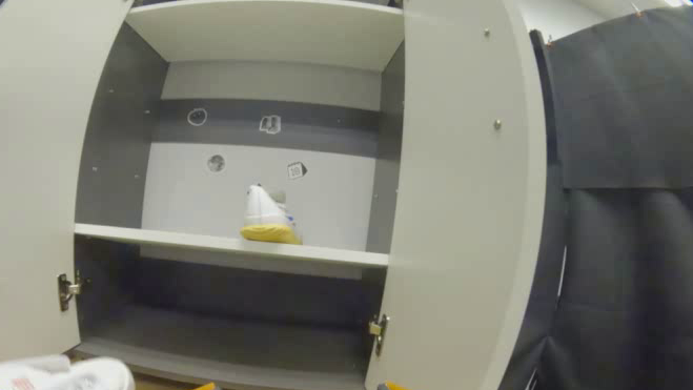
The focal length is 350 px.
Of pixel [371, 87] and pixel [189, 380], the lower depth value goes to pixel [189, 380].
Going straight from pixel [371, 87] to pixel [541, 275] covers 829 mm.
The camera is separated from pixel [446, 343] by 231 mm.
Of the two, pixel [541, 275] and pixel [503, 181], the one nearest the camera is pixel [503, 181].
